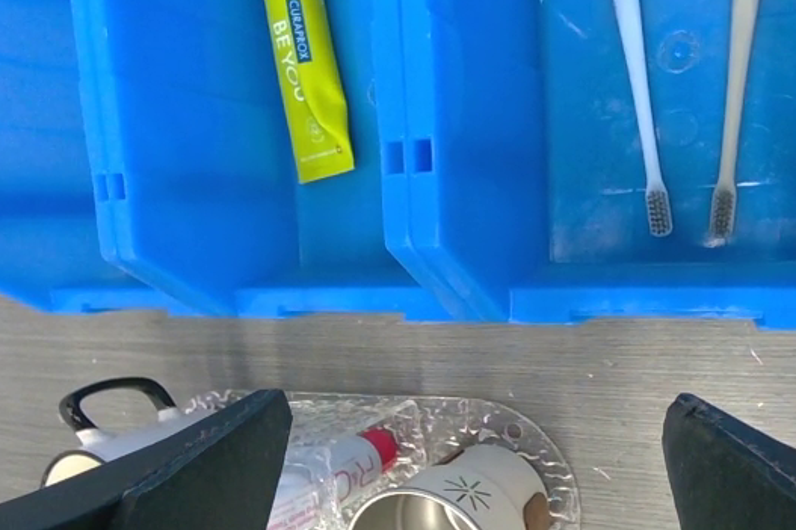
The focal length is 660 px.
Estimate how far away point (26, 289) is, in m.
0.387
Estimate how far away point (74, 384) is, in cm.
49.4
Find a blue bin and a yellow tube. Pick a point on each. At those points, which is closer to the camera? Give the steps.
Blue bin: at (515, 219), depth ≈ 28.0 cm
Yellow tube: at (314, 103), depth ≈ 33.8 cm
Depths: 28.0 < 33.8
Answer: blue bin
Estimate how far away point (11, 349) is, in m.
0.520
